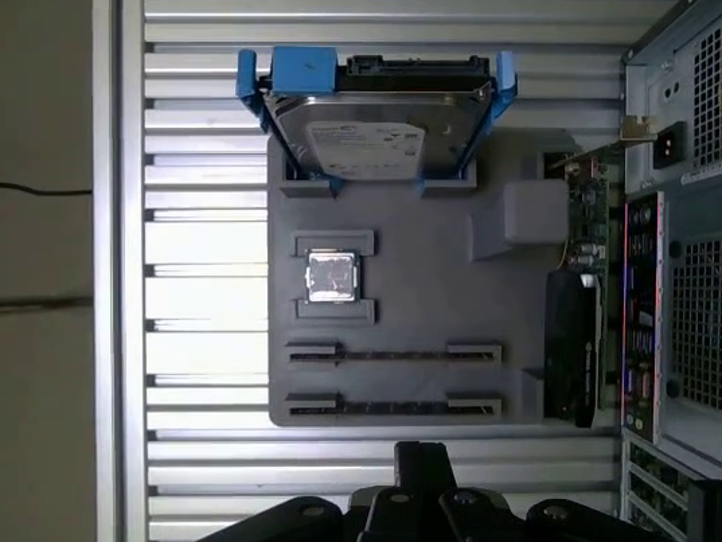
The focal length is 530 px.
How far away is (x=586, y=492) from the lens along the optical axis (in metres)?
0.367

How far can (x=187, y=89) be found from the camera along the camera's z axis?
38.9 centimetres

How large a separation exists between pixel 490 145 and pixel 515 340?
139 millimetres

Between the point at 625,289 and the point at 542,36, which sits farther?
the point at 542,36

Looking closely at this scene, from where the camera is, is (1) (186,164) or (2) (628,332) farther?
(1) (186,164)

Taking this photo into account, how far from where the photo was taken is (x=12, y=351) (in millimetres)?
1210

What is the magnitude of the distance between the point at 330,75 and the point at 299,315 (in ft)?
0.598

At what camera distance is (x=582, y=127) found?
1.240 feet

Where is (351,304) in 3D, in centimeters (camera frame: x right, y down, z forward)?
(-0.6, 2.3, 36.3)

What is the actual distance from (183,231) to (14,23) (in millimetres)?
1200

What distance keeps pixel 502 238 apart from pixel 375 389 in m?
0.166

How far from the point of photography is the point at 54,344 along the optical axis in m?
1.208

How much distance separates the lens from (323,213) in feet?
1.223

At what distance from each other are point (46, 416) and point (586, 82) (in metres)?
1.282

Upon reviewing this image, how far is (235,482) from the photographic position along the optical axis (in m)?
0.377

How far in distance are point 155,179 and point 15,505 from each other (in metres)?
1.192

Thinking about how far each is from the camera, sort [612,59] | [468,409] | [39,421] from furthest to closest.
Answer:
1. [39,421]
2. [612,59]
3. [468,409]

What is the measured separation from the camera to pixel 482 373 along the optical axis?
36.5 centimetres

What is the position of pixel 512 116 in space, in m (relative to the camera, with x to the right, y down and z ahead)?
(0.109, -0.111, 0.380)

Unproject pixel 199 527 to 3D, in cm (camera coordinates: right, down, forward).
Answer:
(-11.6, 18.5, 37.7)

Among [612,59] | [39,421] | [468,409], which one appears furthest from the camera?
[39,421]

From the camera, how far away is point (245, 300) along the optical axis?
1.248ft

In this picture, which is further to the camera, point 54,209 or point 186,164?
point 54,209
